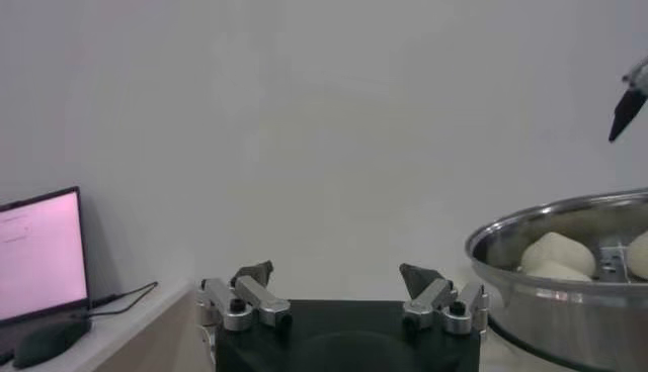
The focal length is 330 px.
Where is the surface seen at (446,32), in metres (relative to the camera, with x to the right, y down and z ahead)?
(0.224, -0.286, 0.613)

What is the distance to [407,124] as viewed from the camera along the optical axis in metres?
0.629

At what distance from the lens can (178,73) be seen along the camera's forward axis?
0.652 metres

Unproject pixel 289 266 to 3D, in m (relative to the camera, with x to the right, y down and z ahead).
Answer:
(-0.072, 0.157, 0.664)

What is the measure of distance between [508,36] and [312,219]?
499 millimetres

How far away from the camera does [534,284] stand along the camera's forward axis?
0.272 m

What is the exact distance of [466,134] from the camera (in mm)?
623

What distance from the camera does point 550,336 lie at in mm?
270

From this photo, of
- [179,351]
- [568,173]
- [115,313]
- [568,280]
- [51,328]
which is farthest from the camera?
[179,351]

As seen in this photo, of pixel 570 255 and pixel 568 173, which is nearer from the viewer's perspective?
pixel 570 255

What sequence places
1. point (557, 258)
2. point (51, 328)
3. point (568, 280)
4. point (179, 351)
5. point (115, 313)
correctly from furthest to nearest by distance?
1. point (179, 351)
2. point (115, 313)
3. point (51, 328)
4. point (557, 258)
5. point (568, 280)

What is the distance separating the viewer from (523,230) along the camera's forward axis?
44.7cm

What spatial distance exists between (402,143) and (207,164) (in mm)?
383

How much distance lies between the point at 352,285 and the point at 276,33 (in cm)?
51.0

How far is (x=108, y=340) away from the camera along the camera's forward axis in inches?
17.76

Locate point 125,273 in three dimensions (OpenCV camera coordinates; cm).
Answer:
(-41.4, 17.8, 68.3)

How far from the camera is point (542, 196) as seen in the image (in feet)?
2.043

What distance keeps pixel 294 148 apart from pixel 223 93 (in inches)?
6.90

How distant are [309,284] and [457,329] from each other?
0.543 m

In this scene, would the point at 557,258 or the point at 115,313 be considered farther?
the point at 115,313

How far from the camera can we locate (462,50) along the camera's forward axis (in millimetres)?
613

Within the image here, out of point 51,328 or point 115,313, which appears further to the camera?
point 115,313

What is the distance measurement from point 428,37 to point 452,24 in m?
0.048
